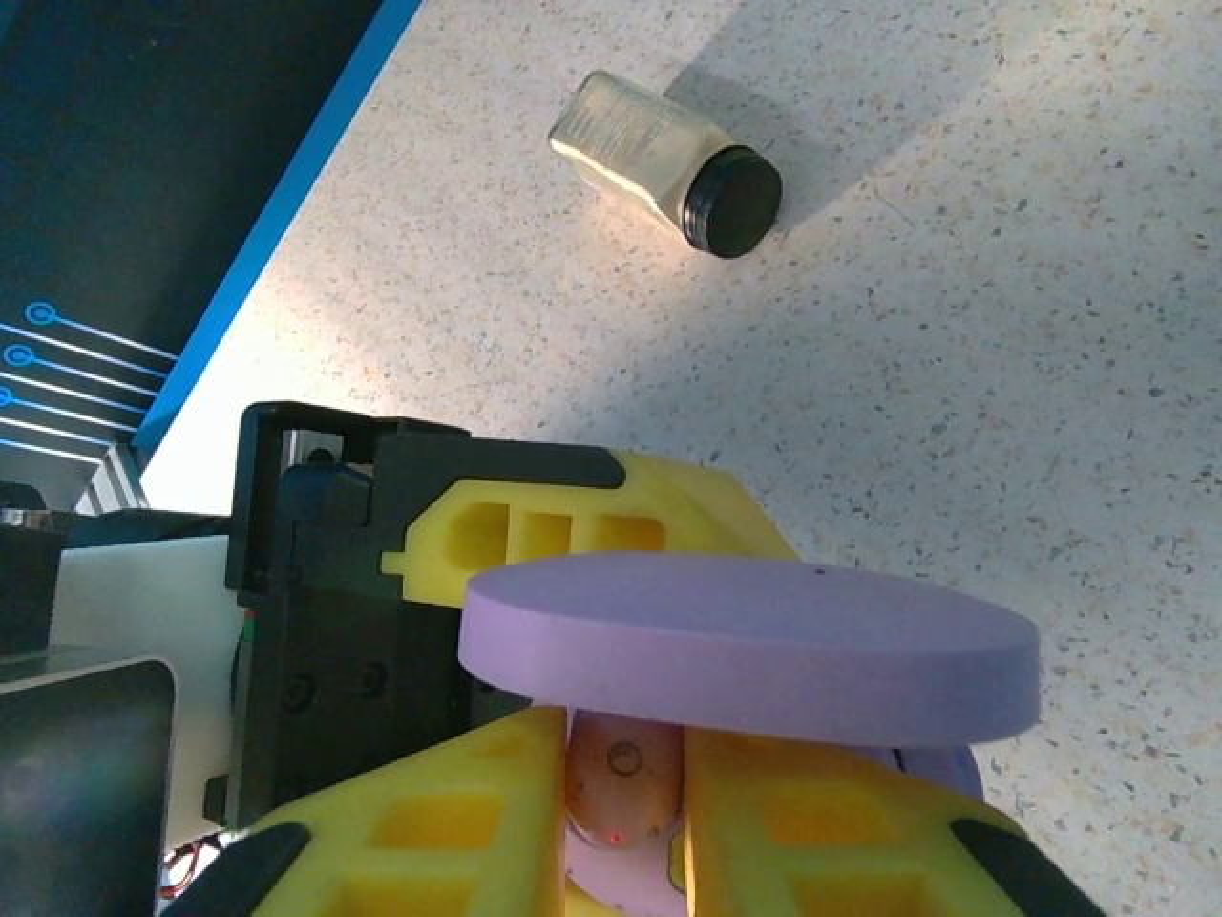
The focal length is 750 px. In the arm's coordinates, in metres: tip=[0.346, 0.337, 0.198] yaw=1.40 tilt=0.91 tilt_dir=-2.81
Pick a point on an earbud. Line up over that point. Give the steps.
Earbud: at (621, 788)
Going straight down, the gripper lands at: (624, 744)
Error right in the picture ≈ 0.003 m
Error up in the picture ≈ -0.005 m
Picture right, in the arm's axes = (cos(yaw), sin(yaw)) = (cos(1.40), sin(1.40)) = (0.170, 0.985)
Picture up, in the arm's axes = (-sin(yaw), cos(yaw)) = (-0.985, 0.170)
Move = error right × picture right + error up × picture up = 0.003 × (0.170, 0.985) + (-0.005) × (-0.985, 0.170) = (0.005, 0.002) m
New position = tip + move = (0.346, 0.337) + (0.005, 0.002) = (0.351, 0.339) m
Length of the move = √(0.005² + 0.002²) = 0.005 m
Already lined up (within 0.02 m)? 0.005 < 0.02, so yes
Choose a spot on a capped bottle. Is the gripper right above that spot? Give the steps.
Capped bottle: at (659, 161)
Going straight down, the gripper lands at: (624, 744)
Error right in the picture ≈ -0.065 m (measured in the arm's xy plane; from this camera angle, the point appears right of the landing spot)
Error up in the picture ≈ 0.212 m
Picture right, in the arm's axes = (cos(yaw), sin(yaw)) = (cos(1.40), sin(1.40)) = (0.170, 0.985)
Picture up, in the arm's axes = (-sin(yaw), cos(yaw)) = (-0.985, 0.170)
Move = error right × picture right + error up × picture up = -0.065 × (0.170, 0.985) + 0.212 × (-0.985, 0.170) = (-0.220, -0.028) m
New position = tip + move = (0.346, 0.337) + (-0.220, -0.028) = (0.126, 0.309) m
Length of the move = √((-0.220)² + (-0.028)²) = 0.222 m
Lined up (within 0.02 m)? 0.222 ≥ 0.02, so no
